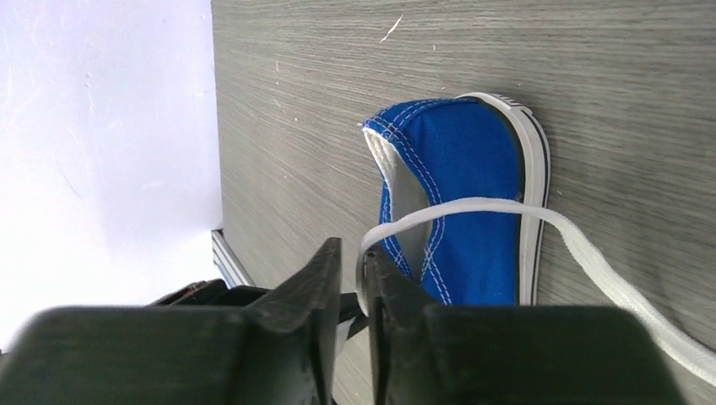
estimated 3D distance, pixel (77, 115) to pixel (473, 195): 64 cm
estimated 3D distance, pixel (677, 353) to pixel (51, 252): 79 cm
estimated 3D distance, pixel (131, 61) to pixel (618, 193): 66 cm
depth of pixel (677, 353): 14 cm
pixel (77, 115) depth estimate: 56 cm
